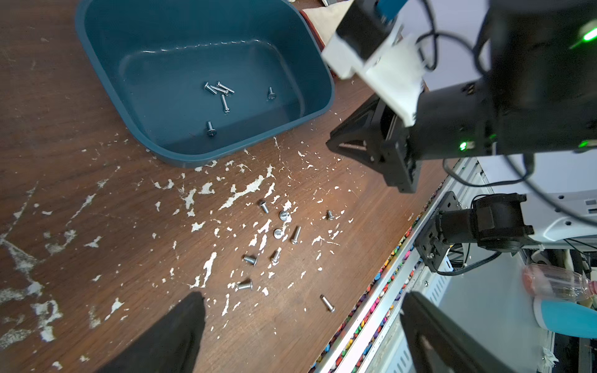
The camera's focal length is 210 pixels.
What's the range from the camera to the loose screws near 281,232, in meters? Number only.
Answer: 0.273
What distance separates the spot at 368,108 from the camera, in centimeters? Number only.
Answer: 18.2
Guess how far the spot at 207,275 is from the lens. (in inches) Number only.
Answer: 8.9
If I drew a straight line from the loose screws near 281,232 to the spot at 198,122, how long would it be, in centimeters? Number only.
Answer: 16.4
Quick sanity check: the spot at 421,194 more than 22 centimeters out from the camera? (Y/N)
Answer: Y.
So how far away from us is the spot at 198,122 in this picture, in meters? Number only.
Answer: 0.252
